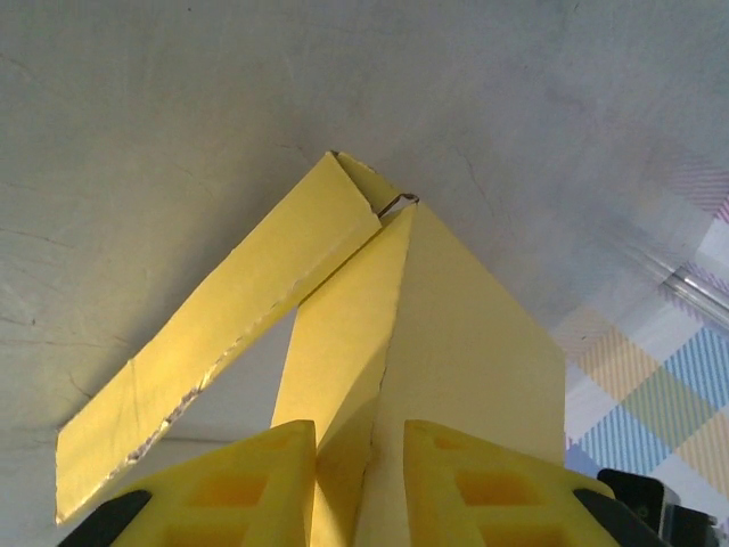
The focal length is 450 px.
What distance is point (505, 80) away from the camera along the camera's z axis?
0.539 ft

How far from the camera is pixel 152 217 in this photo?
11.8 centimetres

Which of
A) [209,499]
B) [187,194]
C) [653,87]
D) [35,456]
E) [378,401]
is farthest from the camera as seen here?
[653,87]

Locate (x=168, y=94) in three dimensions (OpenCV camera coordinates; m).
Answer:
(-0.043, -0.041, 0.101)

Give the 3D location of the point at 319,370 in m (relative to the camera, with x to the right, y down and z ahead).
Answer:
(-0.010, 0.025, 0.116)

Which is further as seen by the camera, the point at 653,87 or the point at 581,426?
the point at 581,426

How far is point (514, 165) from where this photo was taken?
20.7 cm

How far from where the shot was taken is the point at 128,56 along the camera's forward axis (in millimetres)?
92

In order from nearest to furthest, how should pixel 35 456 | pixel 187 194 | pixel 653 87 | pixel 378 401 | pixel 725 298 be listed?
pixel 378 401 < pixel 187 194 < pixel 35 456 < pixel 653 87 < pixel 725 298

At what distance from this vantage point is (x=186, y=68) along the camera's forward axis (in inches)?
3.92

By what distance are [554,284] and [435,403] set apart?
279mm

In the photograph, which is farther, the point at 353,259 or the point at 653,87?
the point at 653,87

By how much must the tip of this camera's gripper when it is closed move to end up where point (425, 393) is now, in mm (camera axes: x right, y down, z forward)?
(16, -6, 19)

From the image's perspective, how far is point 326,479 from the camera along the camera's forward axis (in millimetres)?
93

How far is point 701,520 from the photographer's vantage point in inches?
10.06

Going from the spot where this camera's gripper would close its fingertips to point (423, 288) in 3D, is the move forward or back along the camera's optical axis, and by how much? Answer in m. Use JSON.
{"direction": "forward", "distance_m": 0.026}

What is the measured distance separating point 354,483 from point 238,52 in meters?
0.098

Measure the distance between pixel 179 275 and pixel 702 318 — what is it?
0.791 metres

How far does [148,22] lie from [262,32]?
0.083 ft

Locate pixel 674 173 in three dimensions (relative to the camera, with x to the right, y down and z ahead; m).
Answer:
(0.253, -0.081, 0.353)

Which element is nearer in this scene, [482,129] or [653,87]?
[482,129]

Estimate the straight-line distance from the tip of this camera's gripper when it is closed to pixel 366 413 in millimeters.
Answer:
6

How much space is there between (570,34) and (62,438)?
231 mm

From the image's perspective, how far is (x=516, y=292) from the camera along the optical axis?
0.315 m

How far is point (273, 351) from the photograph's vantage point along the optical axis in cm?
19.1

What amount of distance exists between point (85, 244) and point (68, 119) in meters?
0.033

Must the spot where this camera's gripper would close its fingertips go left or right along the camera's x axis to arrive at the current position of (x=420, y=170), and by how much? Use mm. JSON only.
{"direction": "right", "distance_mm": 23}
